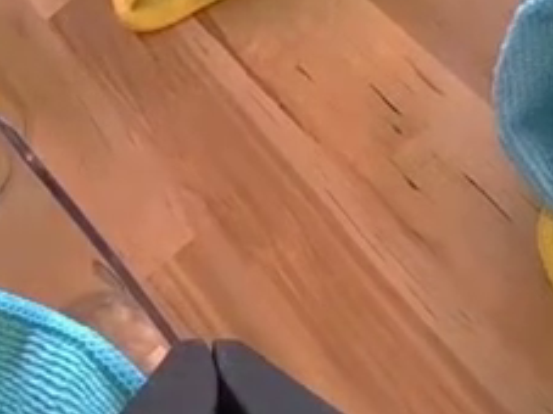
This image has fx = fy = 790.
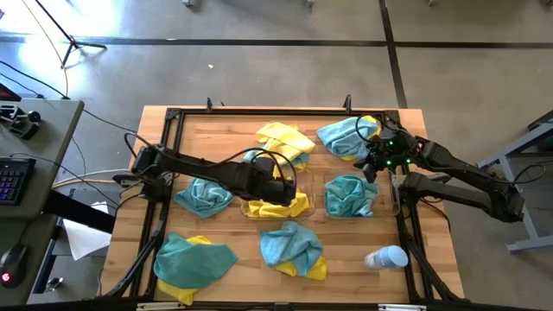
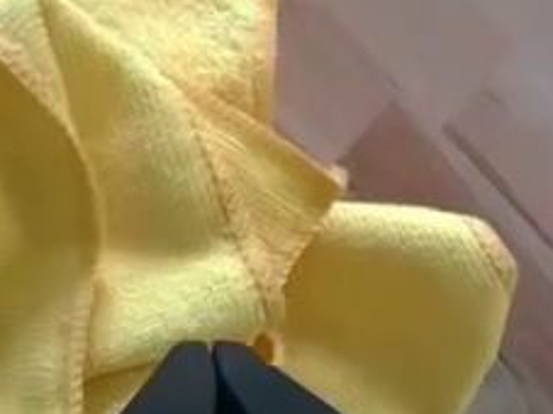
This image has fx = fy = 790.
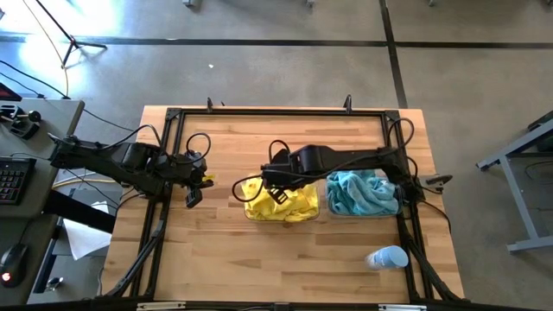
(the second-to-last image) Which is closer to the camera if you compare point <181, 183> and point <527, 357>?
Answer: Point <181, 183>
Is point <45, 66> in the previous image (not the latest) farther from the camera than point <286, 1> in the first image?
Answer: No
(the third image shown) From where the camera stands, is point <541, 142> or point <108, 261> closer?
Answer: Point <108, 261>
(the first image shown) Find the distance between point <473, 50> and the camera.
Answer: Approx. 26.5 cm
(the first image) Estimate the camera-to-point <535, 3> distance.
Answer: Approx. 21.7 cm
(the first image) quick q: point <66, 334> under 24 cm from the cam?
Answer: Yes
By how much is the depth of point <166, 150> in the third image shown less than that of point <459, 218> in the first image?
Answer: 7.0 cm
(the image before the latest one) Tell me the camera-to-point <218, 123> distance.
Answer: Approx. 19.2 cm
